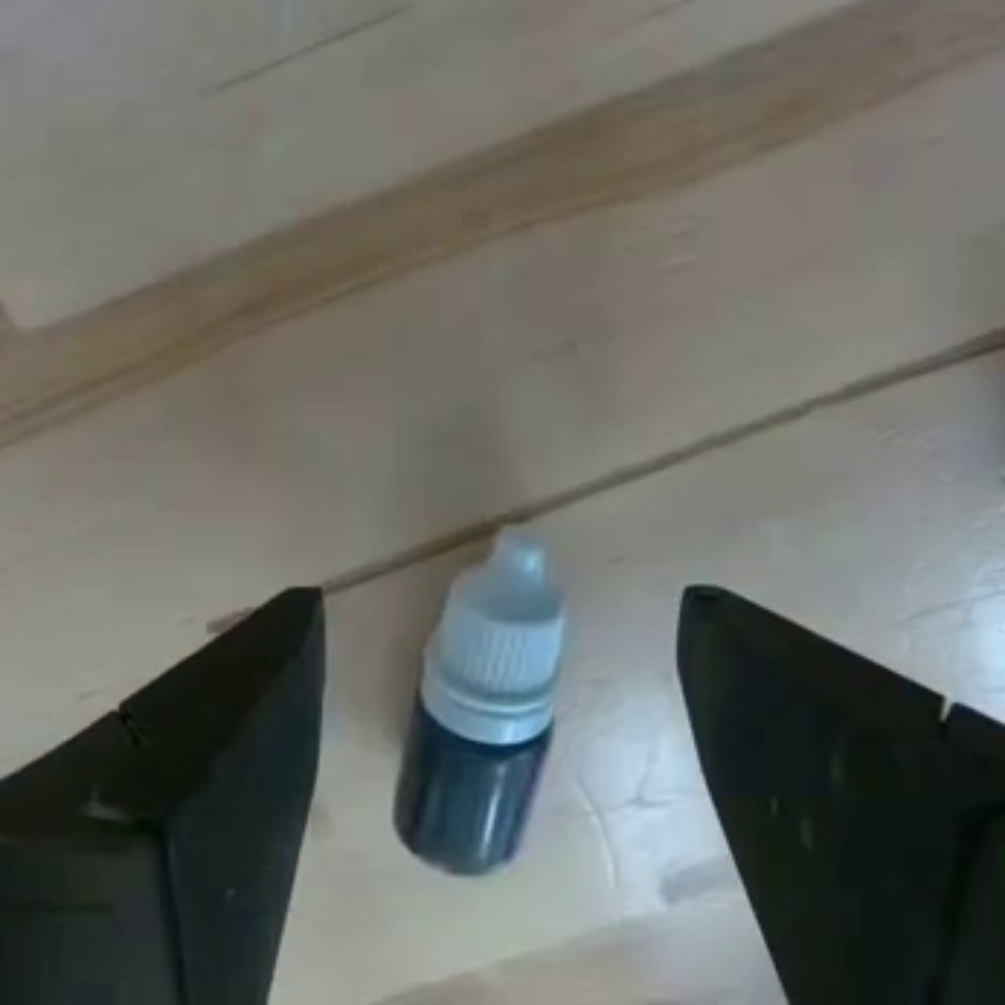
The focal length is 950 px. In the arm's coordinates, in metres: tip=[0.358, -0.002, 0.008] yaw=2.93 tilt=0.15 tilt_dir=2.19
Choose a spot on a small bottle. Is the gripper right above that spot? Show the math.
Small bottle: pixel (480, 730)
Going straight down, the gripper lands at: (514, 607)
Offset right in the picture ≈ -0.005 m
Offset up in the picture ≈ -0.016 m
Picture right, in the arm's axes = (cos(yaw), sin(yaw)) = (cos(2.93), sin(2.93)) = (-0.978, 0.210)
Picture up, in the arm's axes = (-sin(yaw), cos(yaw)) = (-0.210, -0.978)
Move = offset right × picture right + offset up × picture up = -0.005 × (-0.978, 0.210) + (-0.016) × (-0.210, -0.978) = (0.008, 0.015) m
Goal = tip + move = (0.358, -0.002) + (0.008, 0.015) = (0.366, 0.013) m
Length of the move = √(0.008² + 0.015²) = 0.017 m
Lined up (within 0.02 m)? 0.017 < 0.02, so yes
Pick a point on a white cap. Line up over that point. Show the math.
White cap: pixel (492, 652)
Going straight down, the gripper lands at: (514, 607)
Offset right in the picture ≈ -0.003 m
Offset up in the picture ≈ -0.006 m
Picture right, in the arm's axes = (cos(yaw), sin(yaw)) = (cos(2.93), sin(2.93)) = (-0.978, 0.210)
Picture up, in the arm's axes = (-sin(yaw), cos(yaw)) = (-0.210, -0.978)
Move = offset right × picture right + offset up × picture up = -0.003 × (-0.978, 0.210) + (-0.006) × (-0.210, -0.978) = (0.004, 0.005) m
Goal = tip + move = (0.358, -0.002) + (0.004, 0.005) = (0.362, 0.003) m
Length of the move = √(0.004² + 0.005²) = 0.006 m
Lined up to begin with (within 0.02 m)? 0.006 < 0.02, so yes
